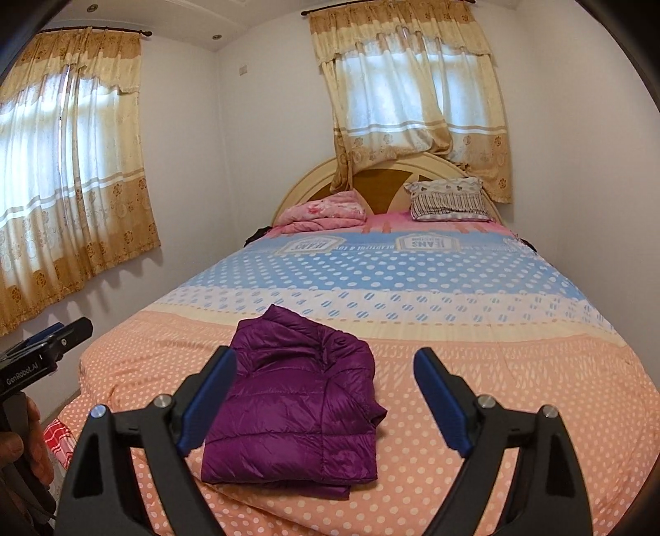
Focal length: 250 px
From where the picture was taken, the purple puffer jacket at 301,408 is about 0.27 meters away.
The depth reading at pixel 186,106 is 1.57 meters.
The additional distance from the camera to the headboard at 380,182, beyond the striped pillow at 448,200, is 0.30 meters.
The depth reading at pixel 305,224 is 1.58 meters.
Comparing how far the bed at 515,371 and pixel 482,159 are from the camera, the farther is pixel 482,159.
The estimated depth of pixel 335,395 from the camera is 0.28 meters.
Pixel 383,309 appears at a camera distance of 0.62 meters.
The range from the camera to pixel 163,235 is 1.63 meters.
